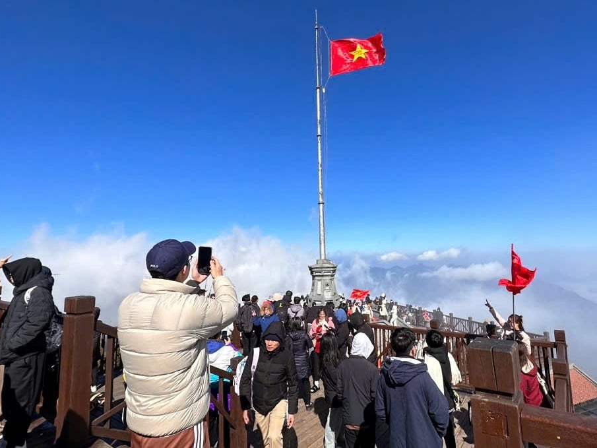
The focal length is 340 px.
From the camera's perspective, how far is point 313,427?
612 cm

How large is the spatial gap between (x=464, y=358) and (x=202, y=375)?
6474mm

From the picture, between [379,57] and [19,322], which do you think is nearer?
[19,322]

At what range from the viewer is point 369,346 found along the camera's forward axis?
15.5 feet

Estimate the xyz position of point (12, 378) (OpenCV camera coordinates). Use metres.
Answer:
(-3.04, 1.67, 4.09)

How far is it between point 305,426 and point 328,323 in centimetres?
232

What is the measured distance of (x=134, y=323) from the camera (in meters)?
2.48

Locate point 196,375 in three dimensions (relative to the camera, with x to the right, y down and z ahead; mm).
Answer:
(-732, 1133, 2637)

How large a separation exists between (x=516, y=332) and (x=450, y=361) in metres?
1.34

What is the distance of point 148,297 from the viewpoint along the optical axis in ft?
8.18

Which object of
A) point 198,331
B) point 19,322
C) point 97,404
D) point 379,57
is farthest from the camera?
point 379,57

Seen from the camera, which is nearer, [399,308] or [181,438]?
[181,438]

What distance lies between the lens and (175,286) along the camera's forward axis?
2.54m

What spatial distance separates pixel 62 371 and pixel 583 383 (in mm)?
29079

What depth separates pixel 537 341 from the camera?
19.7 ft

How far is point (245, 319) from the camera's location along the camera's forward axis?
919 cm

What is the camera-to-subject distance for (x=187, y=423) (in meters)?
2.60

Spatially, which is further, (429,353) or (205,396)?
(429,353)

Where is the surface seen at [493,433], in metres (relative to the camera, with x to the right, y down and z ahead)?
(1.22, 1.30, 1.94)

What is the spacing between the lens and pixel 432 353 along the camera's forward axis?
186 inches

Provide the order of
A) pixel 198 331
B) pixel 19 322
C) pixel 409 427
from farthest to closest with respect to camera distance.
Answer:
1. pixel 19 322
2. pixel 409 427
3. pixel 198 331

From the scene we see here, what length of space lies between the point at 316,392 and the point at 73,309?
5.62 meters

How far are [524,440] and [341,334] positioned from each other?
19.6 ft
